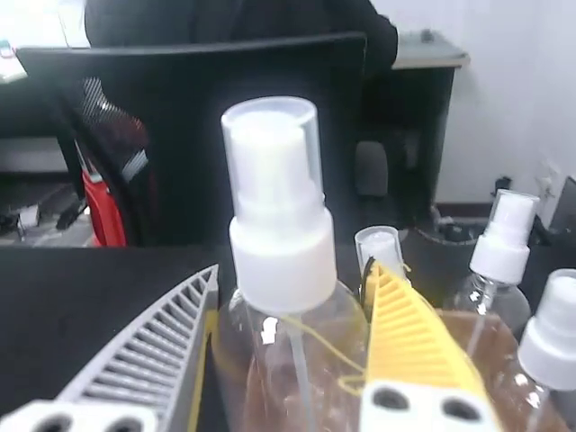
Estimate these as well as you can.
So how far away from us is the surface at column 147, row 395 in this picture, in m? Estimated at 0.08 m.
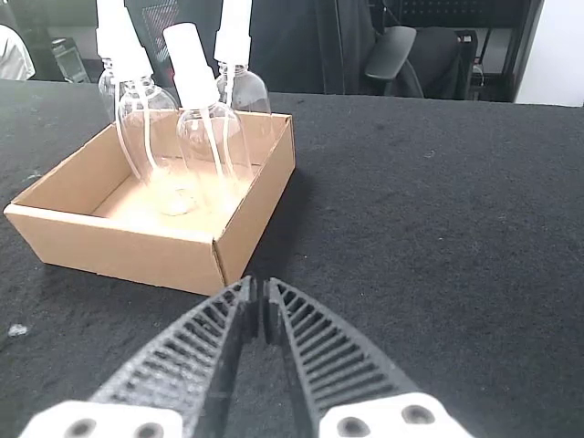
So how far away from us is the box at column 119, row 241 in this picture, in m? Estimated at 0.25 m.
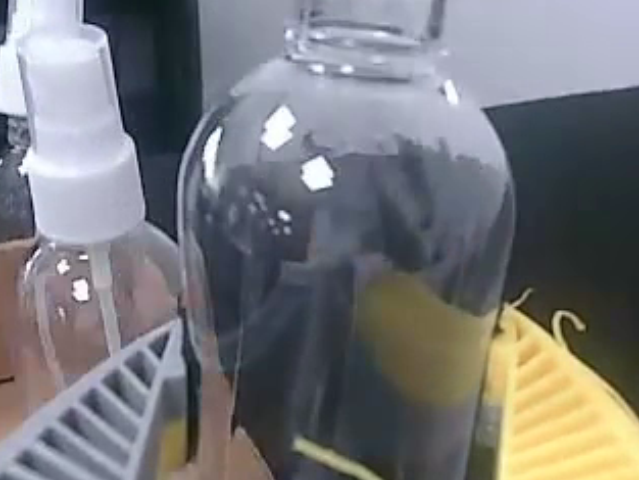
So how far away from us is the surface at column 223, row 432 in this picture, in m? Estimated at 0.12 m.
